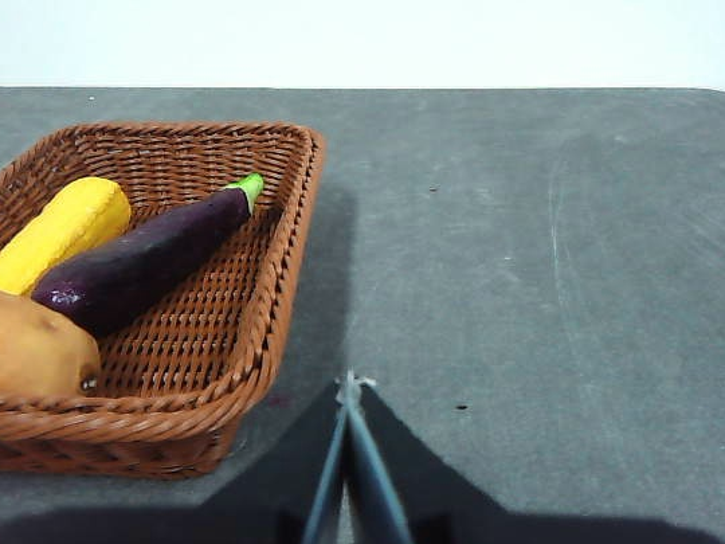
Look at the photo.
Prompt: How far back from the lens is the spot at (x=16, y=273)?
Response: About 29.7 centimeters from the camera.

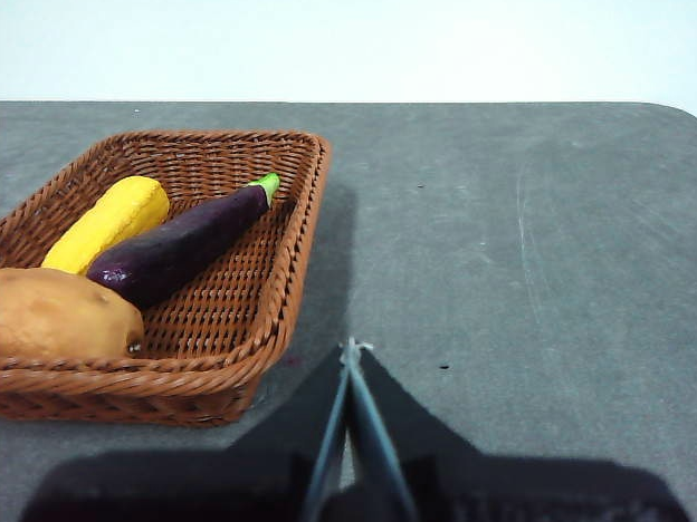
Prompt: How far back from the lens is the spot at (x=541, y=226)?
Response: About 42.2 centimeters from the camera.

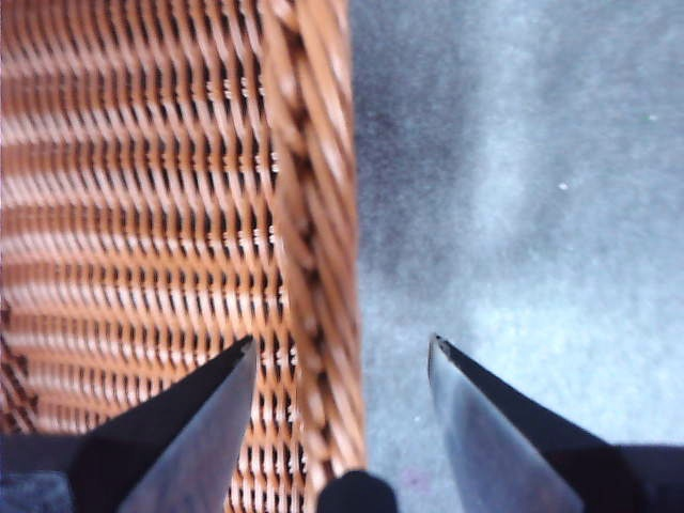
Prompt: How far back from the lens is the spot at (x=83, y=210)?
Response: About 17.4 centimeters from the camera.

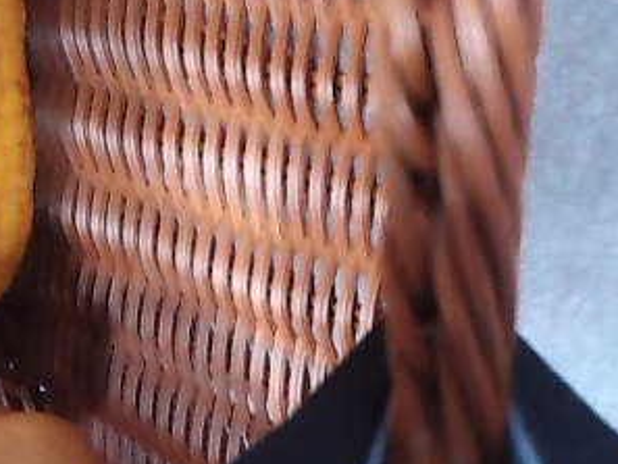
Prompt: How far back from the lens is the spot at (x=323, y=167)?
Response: About 17.9 centimeters from the camera.

